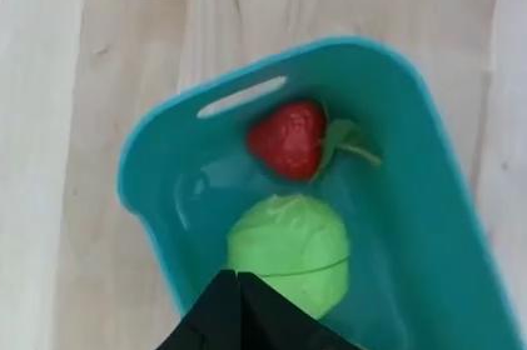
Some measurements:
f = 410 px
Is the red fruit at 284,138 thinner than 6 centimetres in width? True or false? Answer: True
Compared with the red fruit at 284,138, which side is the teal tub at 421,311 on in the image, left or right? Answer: right
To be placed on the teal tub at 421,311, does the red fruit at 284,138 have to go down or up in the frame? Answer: down
